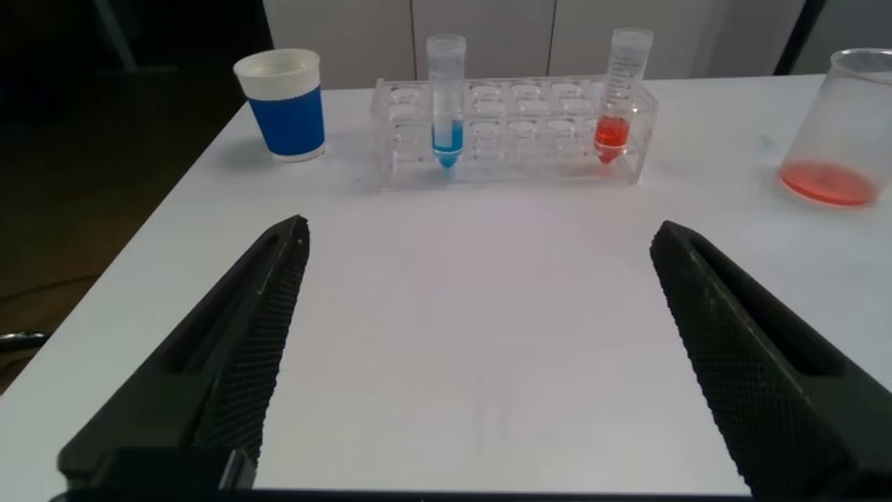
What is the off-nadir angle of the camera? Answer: 49 degrees.
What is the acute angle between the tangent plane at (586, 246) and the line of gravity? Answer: 90 degrees.
